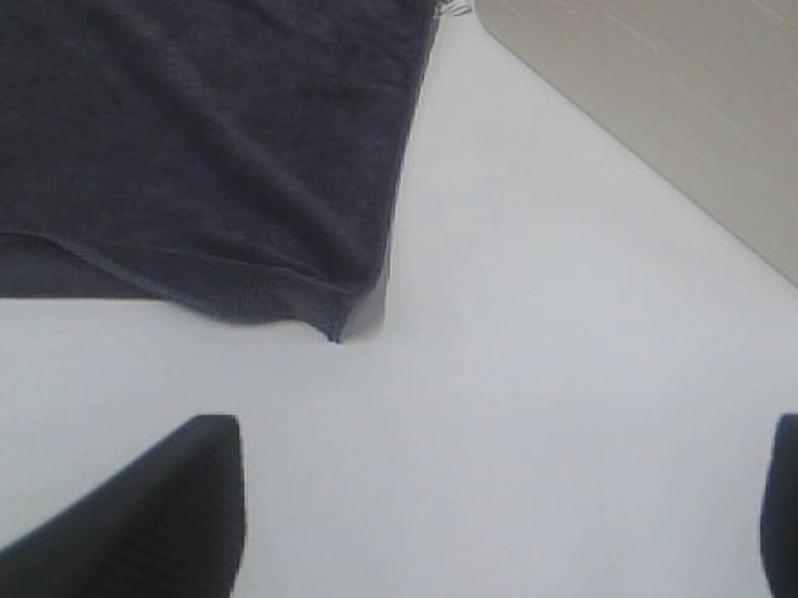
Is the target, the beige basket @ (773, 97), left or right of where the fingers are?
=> right
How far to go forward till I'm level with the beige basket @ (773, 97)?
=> approximately 10.3 inches
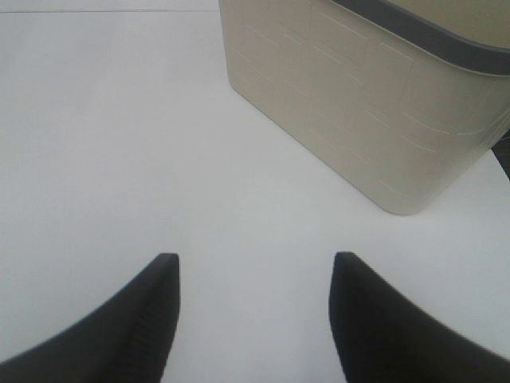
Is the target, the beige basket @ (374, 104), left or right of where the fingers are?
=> right
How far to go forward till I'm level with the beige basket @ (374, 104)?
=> approximately 9.5 inches
